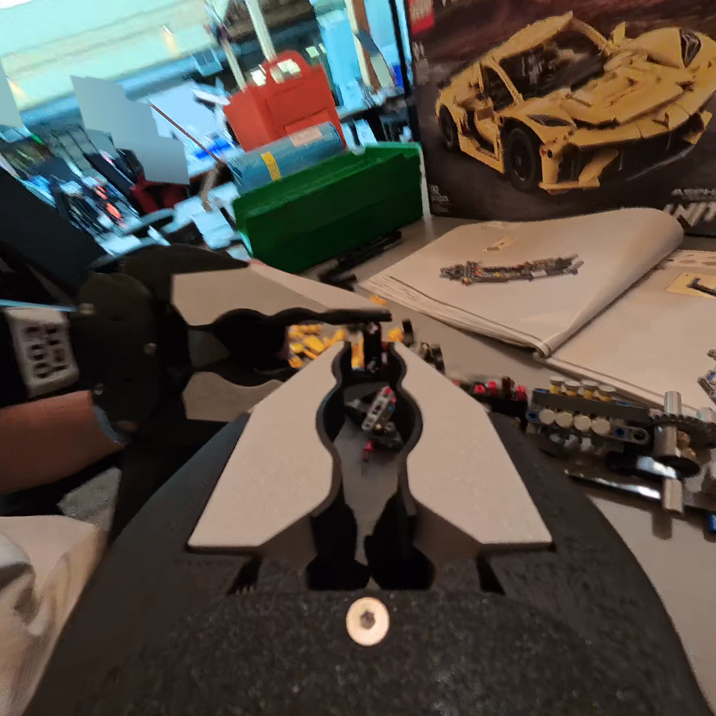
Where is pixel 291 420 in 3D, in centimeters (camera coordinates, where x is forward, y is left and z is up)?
(9.3, 1.8, -1.7)

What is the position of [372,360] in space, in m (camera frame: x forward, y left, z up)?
(0.145, -0.006, -0.002)

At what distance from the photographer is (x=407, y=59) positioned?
2533 mm

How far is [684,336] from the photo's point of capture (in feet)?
0.760

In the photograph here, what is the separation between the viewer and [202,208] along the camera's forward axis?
1.399 m

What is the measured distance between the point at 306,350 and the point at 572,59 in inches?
14.73

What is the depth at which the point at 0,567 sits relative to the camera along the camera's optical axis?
0.204 metres

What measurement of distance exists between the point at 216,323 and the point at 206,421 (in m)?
0.048

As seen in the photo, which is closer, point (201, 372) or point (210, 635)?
point (210, 635)

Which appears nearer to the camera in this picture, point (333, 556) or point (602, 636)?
point (602, 636)

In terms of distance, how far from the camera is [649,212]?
313 millimetres

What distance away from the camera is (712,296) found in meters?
0.252

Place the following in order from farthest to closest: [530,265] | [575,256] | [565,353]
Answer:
[530,265], [575,256], [565,353]

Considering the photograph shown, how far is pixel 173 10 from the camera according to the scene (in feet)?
17.305

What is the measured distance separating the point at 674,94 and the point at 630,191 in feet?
0.253

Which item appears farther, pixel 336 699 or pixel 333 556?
pixel 333 556

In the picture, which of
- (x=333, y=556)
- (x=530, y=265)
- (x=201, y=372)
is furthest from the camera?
(x=530, y=265)

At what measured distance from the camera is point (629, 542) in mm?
153

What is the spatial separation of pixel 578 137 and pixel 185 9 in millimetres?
7219

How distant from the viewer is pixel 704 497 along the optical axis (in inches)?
5.95

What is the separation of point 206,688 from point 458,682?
1.24 inches

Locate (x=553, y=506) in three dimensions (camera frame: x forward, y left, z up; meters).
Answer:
(0.066, -0.039, -0.030)

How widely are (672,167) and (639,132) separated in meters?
0.044
